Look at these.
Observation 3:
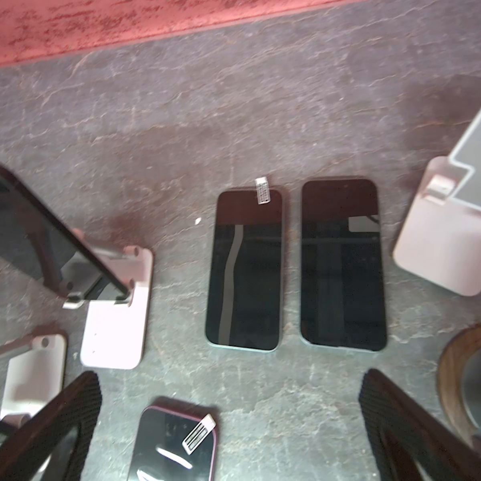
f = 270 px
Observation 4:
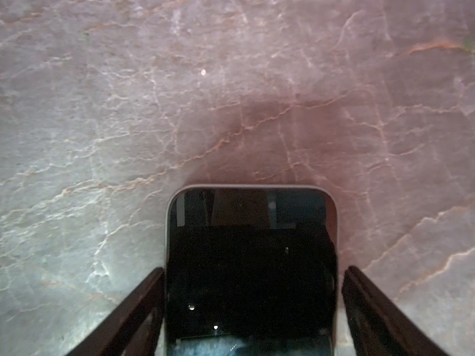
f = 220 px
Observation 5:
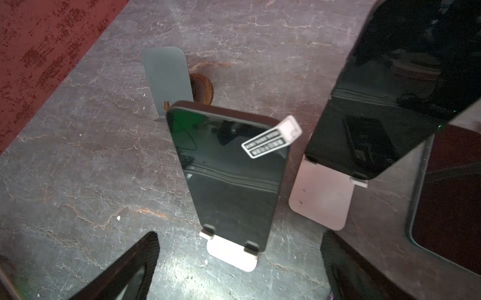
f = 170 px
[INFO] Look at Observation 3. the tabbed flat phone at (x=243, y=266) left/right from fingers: 0.020 m to the right
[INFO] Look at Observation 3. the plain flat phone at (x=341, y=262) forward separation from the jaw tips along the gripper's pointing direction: 0.143 m
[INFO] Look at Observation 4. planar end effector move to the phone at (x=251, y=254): 0.001 m to the right, 0.014 m up
